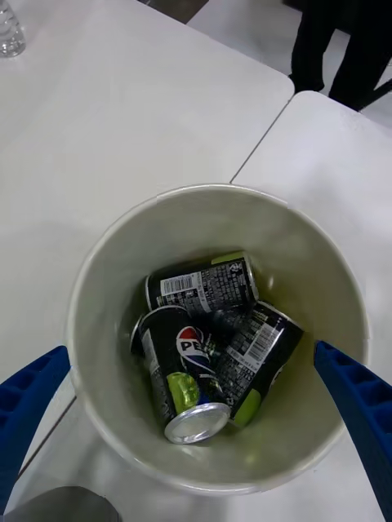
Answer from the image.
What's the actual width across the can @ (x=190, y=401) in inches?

1.9

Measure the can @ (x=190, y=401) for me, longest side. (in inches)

4.4

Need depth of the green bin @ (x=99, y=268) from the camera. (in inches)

9.3

